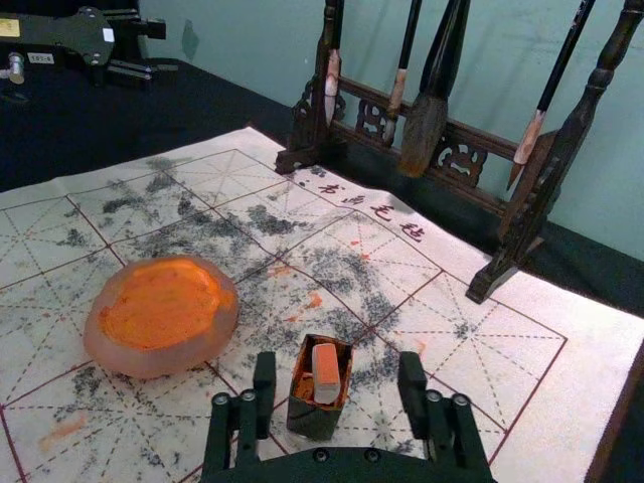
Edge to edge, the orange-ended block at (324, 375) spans 0.012 meters.
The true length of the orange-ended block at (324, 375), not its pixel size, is 0.029 meters.
